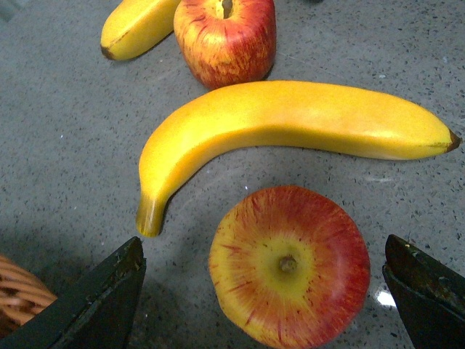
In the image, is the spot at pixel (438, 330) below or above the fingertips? Below
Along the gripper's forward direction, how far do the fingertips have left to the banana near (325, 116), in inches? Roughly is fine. 3 inches
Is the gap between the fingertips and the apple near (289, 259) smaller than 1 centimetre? Nope
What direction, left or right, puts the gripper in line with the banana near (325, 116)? Right
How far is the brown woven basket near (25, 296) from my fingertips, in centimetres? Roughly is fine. 11 centimetres
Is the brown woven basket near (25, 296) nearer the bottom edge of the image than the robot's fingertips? Yep
